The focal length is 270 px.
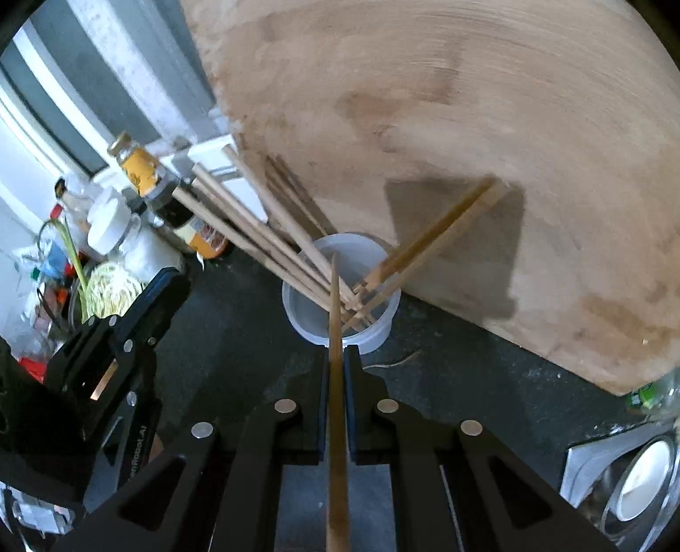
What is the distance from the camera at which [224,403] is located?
297mm

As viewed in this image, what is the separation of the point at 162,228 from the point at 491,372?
1.573 ft

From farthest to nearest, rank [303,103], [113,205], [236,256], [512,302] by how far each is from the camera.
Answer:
[236,256] → [113,205] → [512,302] → [303,103]

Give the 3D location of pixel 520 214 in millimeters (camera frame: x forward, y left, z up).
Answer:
(143, -115, 40)

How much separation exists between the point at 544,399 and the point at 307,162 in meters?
0.346

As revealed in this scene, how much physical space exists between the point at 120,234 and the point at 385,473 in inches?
16.96

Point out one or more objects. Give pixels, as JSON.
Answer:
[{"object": "translucent white cup", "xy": [342, 308]}, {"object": "white bowl", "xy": [639, 479]}]

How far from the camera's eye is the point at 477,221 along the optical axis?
0.171m

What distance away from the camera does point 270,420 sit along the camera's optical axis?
7.1 cm

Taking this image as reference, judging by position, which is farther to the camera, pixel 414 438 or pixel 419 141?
pixel 419 141

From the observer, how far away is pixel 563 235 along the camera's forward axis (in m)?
0.130

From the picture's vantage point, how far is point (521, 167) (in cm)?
12.0

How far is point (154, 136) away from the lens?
29.5cm

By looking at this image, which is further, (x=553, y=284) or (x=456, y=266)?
(x=456, y=266)

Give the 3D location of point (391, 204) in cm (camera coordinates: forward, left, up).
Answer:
(21.2, -4.1, 5.8)

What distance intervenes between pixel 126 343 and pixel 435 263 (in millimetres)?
239

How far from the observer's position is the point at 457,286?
240mm

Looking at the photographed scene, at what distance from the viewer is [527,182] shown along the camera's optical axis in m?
0.124
